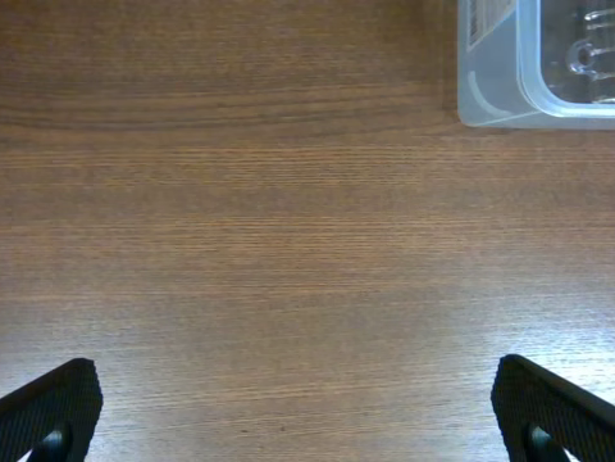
### Which way should I jog the tool to line it up with the container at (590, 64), left or right?
right

### in the cam frame, jaws up or down toward the container
up

### Along the approach direction, how far must the gripper still advance to reach the container? I need it in m.
~0.222 m

